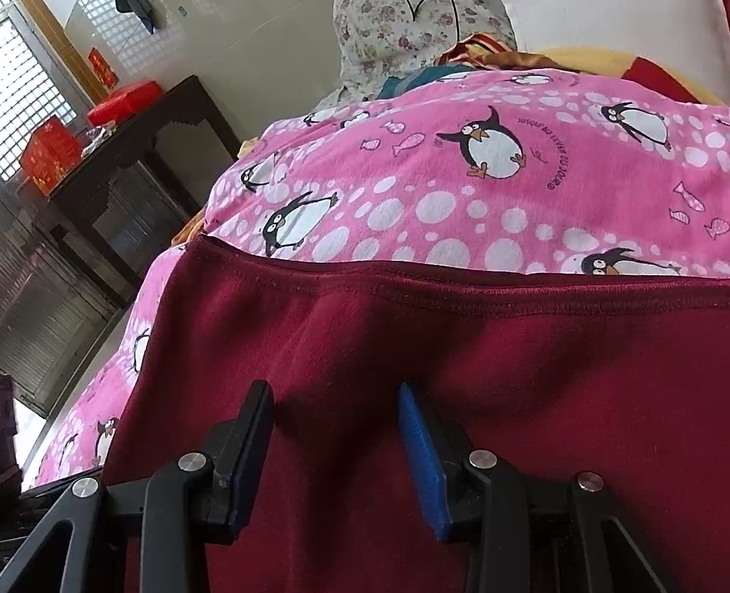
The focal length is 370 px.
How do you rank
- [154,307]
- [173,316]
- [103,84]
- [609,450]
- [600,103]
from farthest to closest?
[103,84]
[154,307]
[600,103]
[173,316]
[609,450]

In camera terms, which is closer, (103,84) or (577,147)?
(577,147)

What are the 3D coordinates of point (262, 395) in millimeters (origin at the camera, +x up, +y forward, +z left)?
(-30, 106, 30)

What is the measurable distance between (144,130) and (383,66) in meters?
1.072

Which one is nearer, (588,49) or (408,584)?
(408,584)

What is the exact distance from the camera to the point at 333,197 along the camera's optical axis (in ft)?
0.716

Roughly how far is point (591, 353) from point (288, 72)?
1360 millimetres

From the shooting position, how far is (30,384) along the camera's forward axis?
1448 mm

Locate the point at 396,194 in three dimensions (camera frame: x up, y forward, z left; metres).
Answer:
(0.054, 0.191, -0.017)

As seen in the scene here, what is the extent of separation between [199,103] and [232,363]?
1.629m

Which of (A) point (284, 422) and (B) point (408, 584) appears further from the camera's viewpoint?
(A) point (284, 422)

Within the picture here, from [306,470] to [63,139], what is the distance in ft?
5.858

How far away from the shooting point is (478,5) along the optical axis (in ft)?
1.593

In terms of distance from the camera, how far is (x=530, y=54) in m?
0.404

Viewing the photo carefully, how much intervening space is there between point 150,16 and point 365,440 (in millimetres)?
1822

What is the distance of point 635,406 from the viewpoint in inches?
3.59

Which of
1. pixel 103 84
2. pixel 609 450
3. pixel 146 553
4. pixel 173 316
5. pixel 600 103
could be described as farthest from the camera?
pixel 103 84

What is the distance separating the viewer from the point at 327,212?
0.695 feet

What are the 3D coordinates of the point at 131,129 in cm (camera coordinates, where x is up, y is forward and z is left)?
(66.4, 114.0, 90.1)

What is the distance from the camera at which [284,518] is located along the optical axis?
11.0cm

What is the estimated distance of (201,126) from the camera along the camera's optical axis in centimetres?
153.0

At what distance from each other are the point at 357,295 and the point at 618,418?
97 millimetres

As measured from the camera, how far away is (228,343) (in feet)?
0.497
